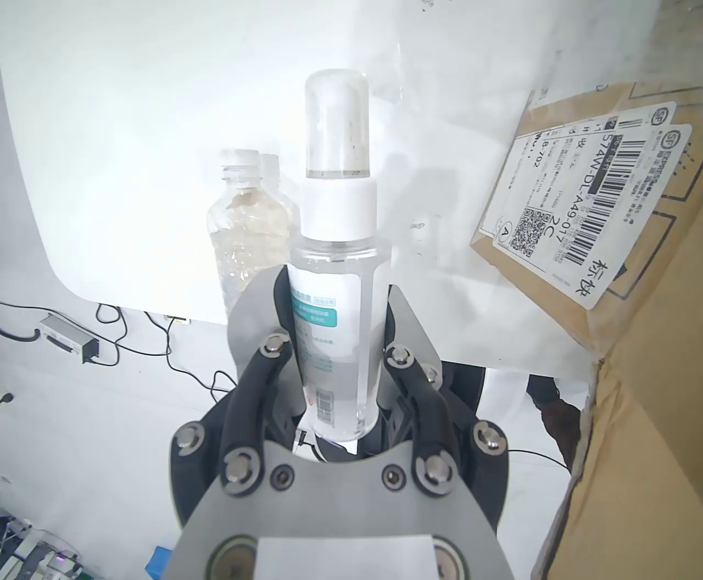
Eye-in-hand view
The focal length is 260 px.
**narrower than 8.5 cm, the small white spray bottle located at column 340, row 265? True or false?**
True

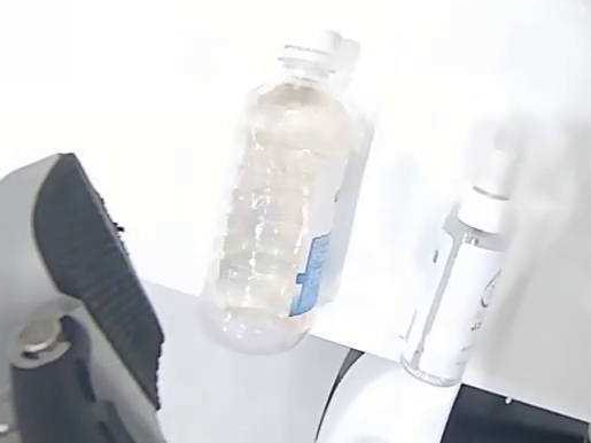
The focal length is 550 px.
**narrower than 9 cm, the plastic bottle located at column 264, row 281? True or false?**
True

